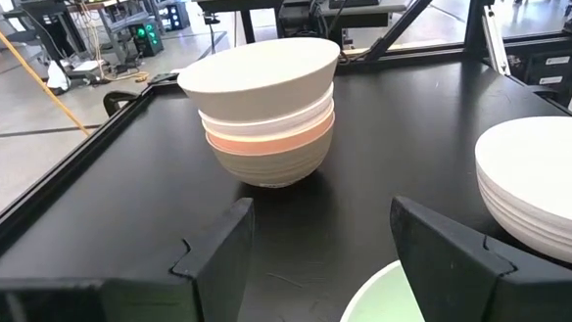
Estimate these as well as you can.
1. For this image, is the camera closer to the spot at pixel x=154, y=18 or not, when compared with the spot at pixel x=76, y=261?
no
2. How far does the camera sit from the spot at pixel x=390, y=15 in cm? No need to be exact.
100 cm
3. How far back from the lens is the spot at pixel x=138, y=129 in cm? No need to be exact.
60 cm
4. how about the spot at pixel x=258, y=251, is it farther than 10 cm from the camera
yes
